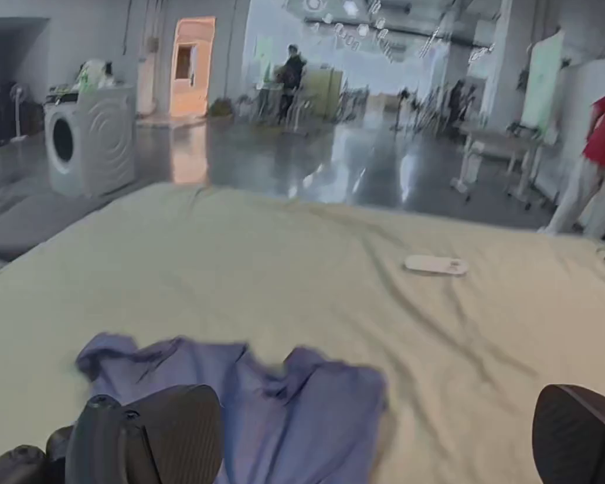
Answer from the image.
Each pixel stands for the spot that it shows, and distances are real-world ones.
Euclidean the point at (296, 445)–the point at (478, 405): 27.1 centimeters
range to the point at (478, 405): 41.0 centimeters
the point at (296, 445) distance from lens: 36.4 centimeters
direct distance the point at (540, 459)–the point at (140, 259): 83.6 centimeters
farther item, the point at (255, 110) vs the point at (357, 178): the point at (255, 110)
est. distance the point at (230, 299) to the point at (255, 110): 653.2 centimeters
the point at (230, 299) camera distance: 65.0 centimeters
